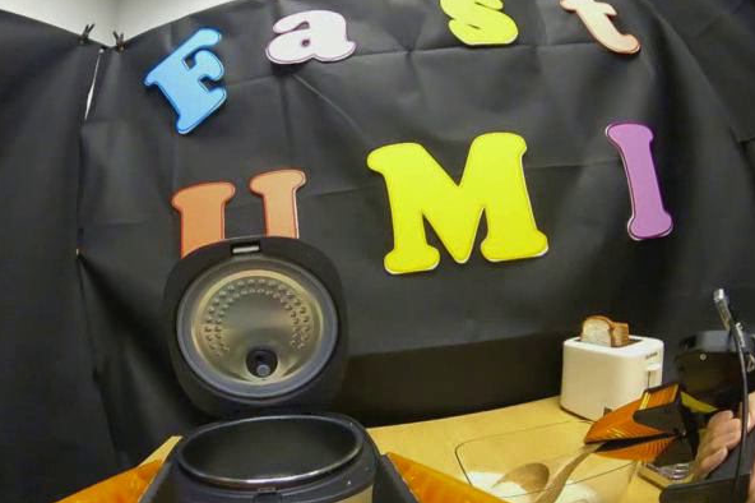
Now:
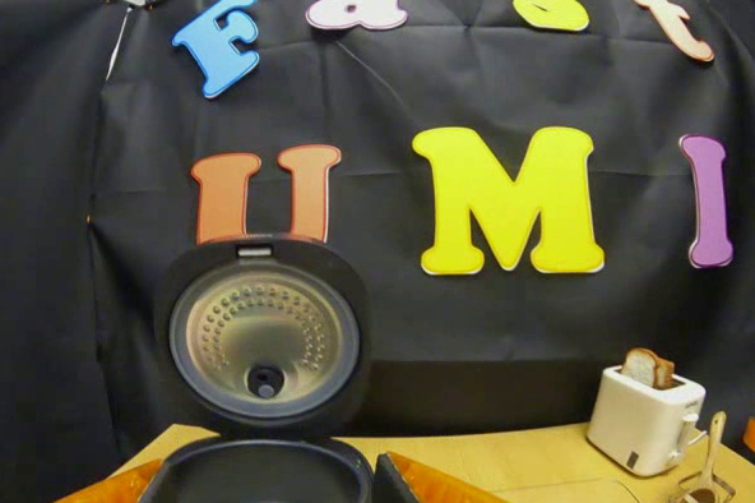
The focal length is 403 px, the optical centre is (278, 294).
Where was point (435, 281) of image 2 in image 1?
[398, 279]
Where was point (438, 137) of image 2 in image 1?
[388, 153]
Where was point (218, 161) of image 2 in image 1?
[195, 191]
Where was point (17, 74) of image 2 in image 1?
[3, 114]
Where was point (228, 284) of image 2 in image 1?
[224, 279]
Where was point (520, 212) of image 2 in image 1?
[467, 211]
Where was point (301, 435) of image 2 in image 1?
[297, 410]
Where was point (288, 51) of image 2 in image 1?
[252, 86]
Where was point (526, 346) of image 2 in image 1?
[488, 329]
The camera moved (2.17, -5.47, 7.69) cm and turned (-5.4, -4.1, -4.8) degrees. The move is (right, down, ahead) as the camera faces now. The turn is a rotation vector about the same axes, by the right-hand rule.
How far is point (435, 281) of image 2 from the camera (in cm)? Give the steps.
Match in image 1: (398, 279)
Lens distortion: too large to triangulate
Depth by eye ≈ 64.9 cm
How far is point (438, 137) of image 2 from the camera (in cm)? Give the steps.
Match in image 1: (388, 153)
Lens distortion: too large to triangulate
Depth by eye ≈ 62.3 cm
